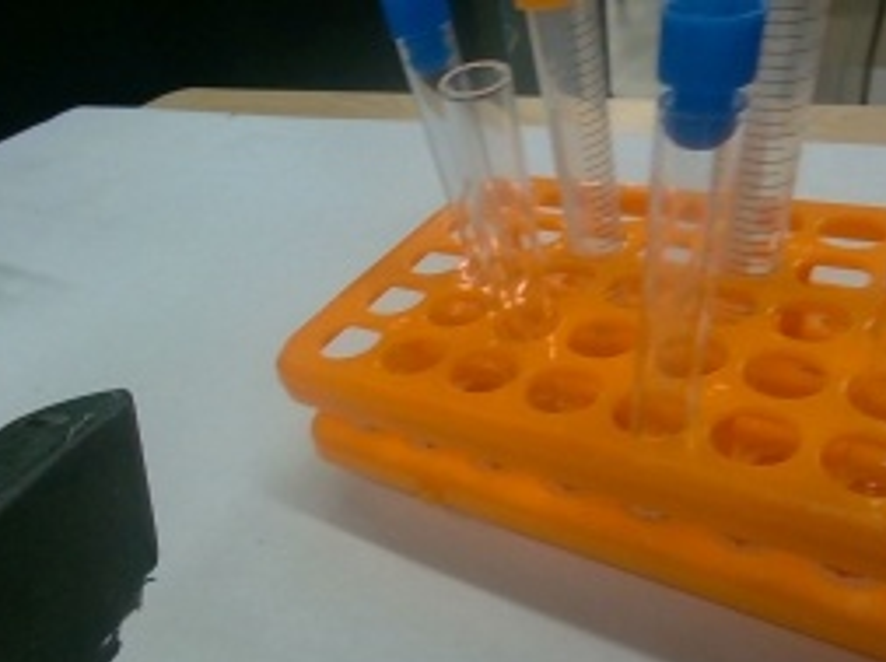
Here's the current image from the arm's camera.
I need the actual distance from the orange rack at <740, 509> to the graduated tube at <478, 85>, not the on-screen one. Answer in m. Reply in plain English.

Straight-line distance, the orange rack at <740, 509> to the graduated tube at <478, 85>: 0.103 metres.

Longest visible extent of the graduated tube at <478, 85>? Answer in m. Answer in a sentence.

Lengthwise, the graduated tube at <478, 85> comes in at around 0.068 metres.

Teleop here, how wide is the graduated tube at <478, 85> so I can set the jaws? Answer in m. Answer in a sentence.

From the image, the width of the graduated tube at <478, 85> is estimated at 0.018 metres.

